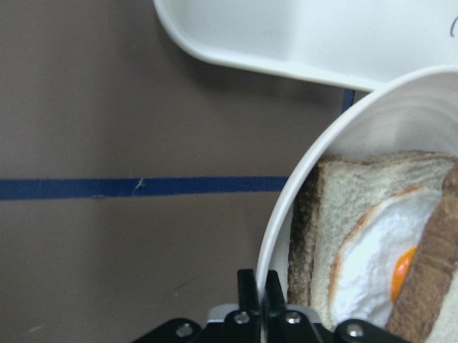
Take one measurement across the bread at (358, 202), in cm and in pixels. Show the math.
Real span ≈ 9.3 cm
Edge pixels: (288, 291), (397, 153)
Span in pixels = √((397 - 288)² + (291 - 153)²) = 176 px
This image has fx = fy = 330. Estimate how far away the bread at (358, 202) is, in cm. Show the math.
Distance from the camera = focal length × real span / span in pixels = 330 × 9.3 / 176 = 17.4 cm
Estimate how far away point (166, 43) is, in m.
0.170
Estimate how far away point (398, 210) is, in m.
0.173
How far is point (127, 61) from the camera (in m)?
0.164
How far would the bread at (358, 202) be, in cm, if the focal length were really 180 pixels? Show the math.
Distance from the camera = focal length × real span / span in pixels = 180 × 9.3 / 176 = 9.5 cm
